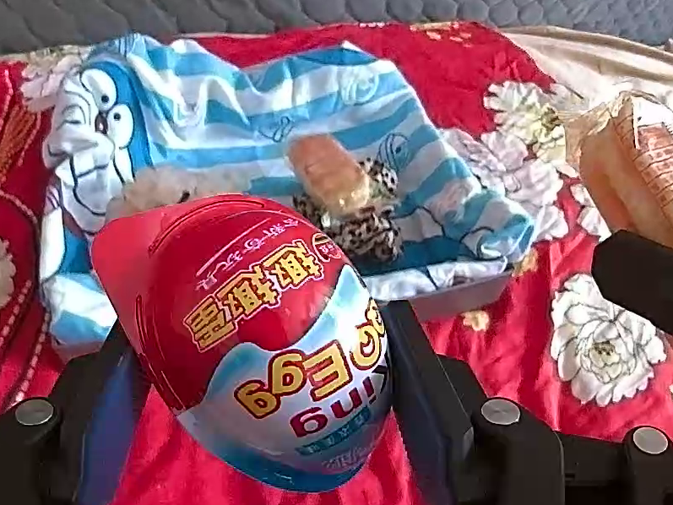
Any idea how wide the small orange snack packet at (330, 173) is, in mm? Answer: ~41 millimetres.
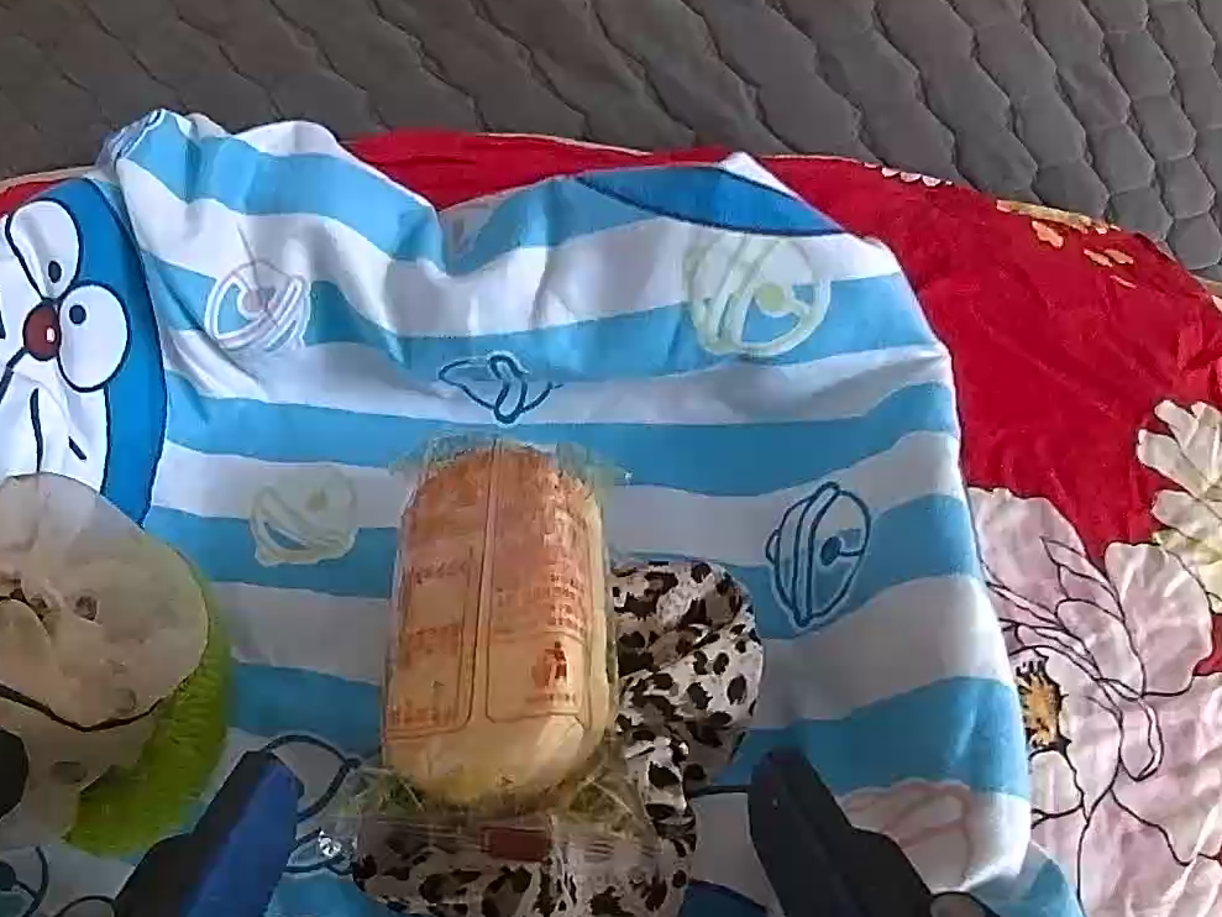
Any idea how wide the bread roll at (497, 676) is, in mm? Answer: ~40 millimetres.
